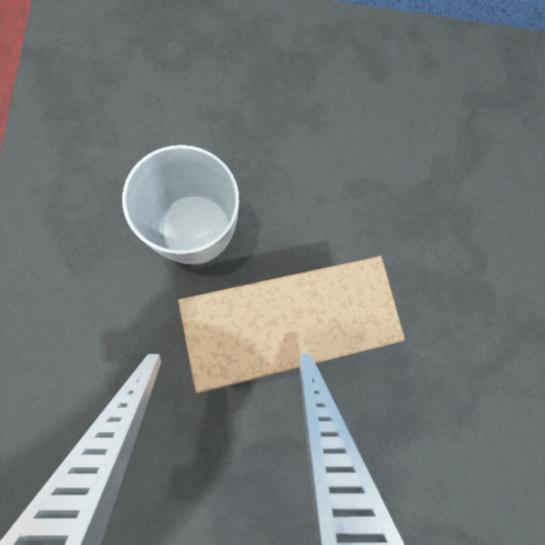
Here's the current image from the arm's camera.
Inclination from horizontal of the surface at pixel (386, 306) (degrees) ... 0
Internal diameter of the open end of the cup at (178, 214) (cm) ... 5.5
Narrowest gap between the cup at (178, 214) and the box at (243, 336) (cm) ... 2.4
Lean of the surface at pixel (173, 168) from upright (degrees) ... 3
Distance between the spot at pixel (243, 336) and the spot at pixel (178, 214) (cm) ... 11.3
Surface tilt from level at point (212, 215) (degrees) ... 0
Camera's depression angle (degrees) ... 79
